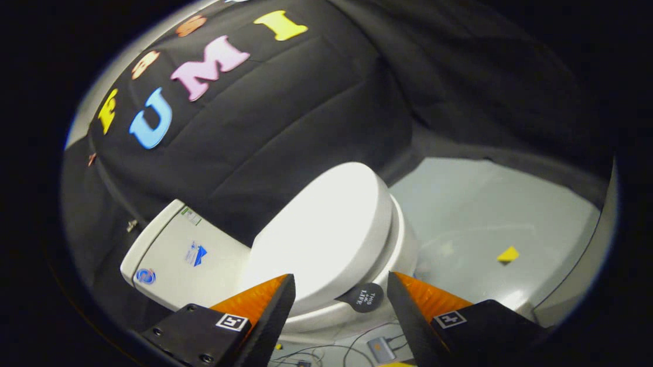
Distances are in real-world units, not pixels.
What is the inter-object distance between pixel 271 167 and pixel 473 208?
864 mm

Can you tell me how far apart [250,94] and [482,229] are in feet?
3.519

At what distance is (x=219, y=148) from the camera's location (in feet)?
2.524

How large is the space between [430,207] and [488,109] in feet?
1.794

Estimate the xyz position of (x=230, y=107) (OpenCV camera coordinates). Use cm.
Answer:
(-42.8, -39.0, 70.9)

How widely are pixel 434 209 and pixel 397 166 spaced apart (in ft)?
1.351

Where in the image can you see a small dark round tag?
[365,297]

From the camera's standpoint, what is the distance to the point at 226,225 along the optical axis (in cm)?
92.5

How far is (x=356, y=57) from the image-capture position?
2.401 feet

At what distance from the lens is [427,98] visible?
0.762 m

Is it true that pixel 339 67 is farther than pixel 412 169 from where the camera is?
No

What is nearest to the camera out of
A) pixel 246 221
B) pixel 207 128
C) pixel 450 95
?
pixel 450 95

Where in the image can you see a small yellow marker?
(508, 254)

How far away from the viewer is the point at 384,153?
96.8cm

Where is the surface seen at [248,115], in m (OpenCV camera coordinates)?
(-0.346, -0.344, 0.744)

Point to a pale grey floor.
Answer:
[478,212]

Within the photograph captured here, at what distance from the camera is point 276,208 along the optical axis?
956 millimetres

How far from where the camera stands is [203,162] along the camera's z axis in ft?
2.535

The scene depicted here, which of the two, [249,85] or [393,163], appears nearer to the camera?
[249,85]

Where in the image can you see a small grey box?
[380,348]

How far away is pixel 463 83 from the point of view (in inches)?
20.25
